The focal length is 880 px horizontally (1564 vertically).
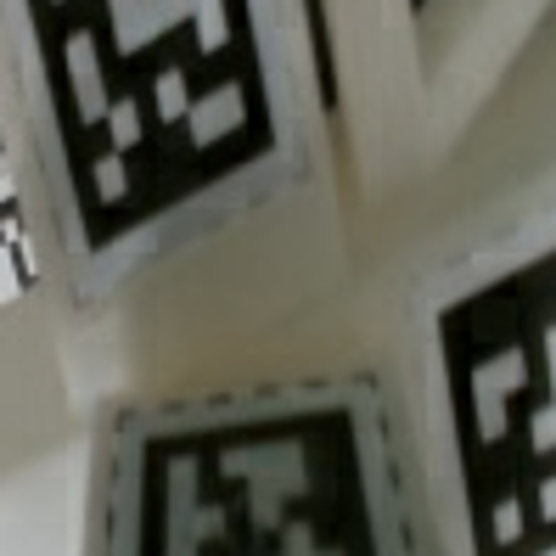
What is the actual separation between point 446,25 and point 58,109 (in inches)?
1.65

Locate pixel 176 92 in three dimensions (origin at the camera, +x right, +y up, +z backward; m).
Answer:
(-0.010, 0.010, -0.086)

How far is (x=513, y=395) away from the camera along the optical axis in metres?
0.10

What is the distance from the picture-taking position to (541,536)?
101mm

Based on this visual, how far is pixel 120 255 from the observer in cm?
9.0

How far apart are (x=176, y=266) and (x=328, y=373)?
17 mm

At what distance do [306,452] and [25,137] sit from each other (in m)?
0.03

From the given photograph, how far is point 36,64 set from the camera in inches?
3.32

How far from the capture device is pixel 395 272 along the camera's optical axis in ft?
0.30

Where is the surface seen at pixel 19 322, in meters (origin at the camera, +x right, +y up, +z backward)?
(-0.031, -0.003, -0.103)

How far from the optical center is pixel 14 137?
8.6 cm

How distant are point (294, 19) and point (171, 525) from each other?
0.03 metres

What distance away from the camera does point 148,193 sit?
88mm

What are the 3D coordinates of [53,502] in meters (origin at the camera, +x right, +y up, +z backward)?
(-0.024, -0.014, -0.094)

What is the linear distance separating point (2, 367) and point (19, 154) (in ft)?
0.07

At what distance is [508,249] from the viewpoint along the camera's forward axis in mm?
93

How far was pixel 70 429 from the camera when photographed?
93mm

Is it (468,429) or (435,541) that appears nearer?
(435,541)

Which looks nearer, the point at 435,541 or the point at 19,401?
the point at 435,541

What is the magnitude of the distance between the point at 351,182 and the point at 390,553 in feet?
0.10

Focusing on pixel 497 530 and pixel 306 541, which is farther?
pixel 497 530
